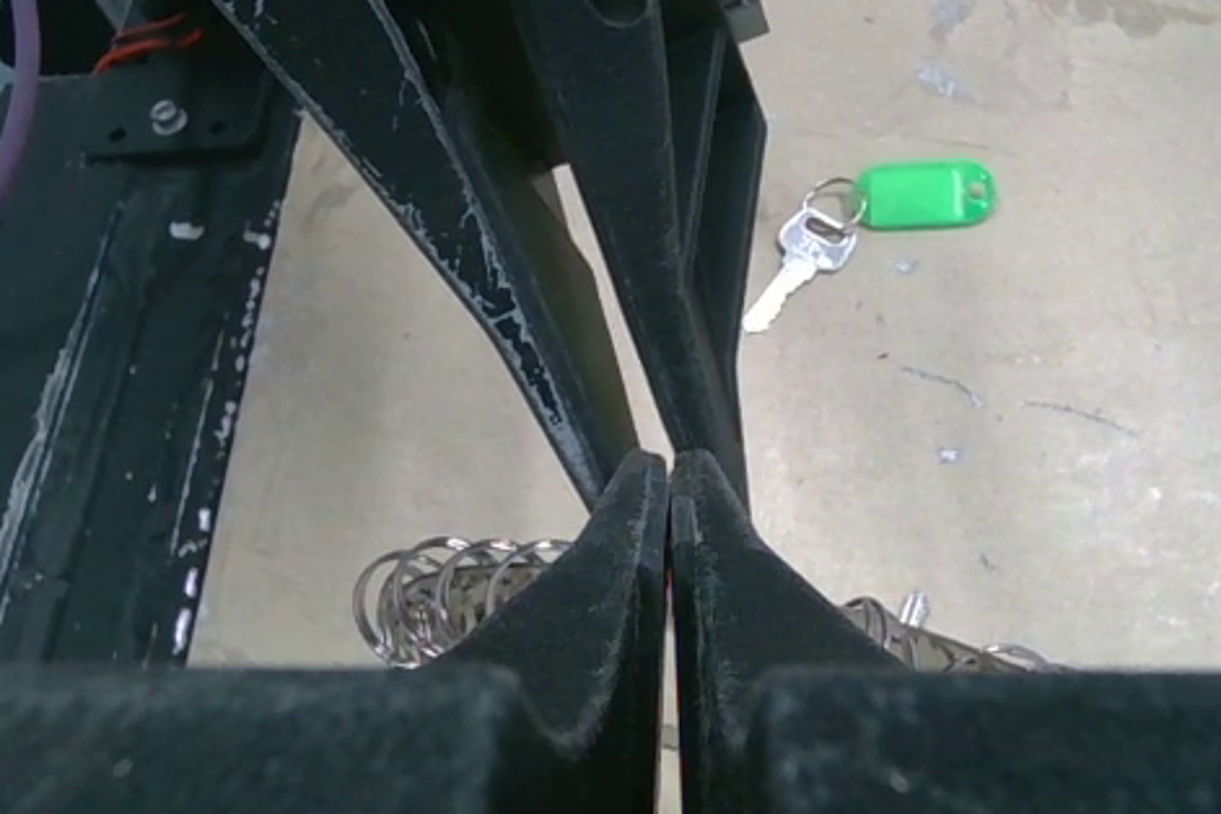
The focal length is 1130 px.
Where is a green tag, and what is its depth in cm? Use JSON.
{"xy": [916, 195], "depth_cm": 38.2}
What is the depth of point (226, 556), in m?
0.347
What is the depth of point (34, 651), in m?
0.331
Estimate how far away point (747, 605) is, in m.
0.092
